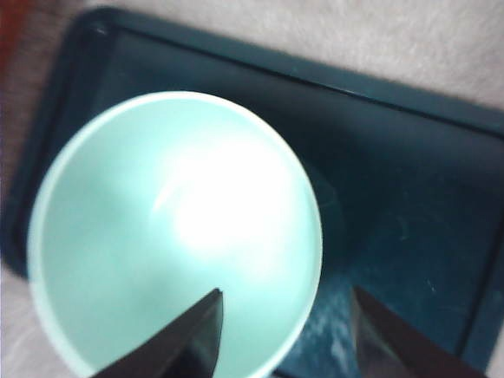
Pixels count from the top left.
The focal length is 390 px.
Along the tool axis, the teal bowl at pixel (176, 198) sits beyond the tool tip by 0.09 meters.
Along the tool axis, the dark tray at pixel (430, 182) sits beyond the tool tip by 0.07 meters.
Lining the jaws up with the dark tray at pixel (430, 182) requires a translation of 0.07 meters right and 0.02 meters up.
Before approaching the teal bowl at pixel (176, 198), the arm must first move 0.06 meters left and 0.00 meters up.
